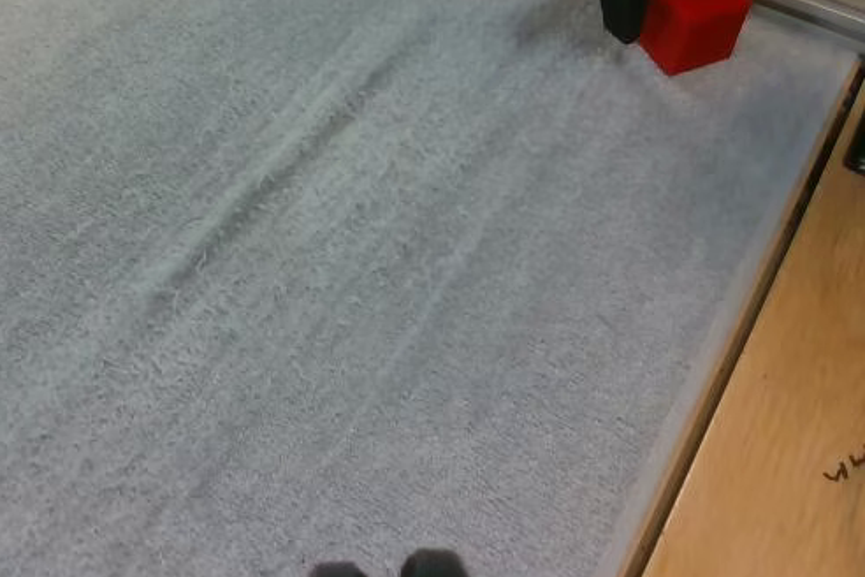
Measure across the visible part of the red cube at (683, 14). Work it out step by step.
Physical size: about 4.5 cm
Edges: (649, 1), (737, 37)
Size in the image = sqrt((737 - 649)^2 + (37 - 1)^2) = 95 px
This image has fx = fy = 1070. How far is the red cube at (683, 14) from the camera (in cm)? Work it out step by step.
Depth = focal length * physical size / size in the image = 1070 * 4.5 / 95 = 50.7 cm
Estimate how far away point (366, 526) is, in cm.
37.7
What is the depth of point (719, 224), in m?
0.45
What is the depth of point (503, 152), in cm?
47.1
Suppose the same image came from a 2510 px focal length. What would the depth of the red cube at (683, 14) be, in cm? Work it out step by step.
Depth = focal length * physical size / size in the image = 2510 * 4.5 / 95 = 118.9 cm
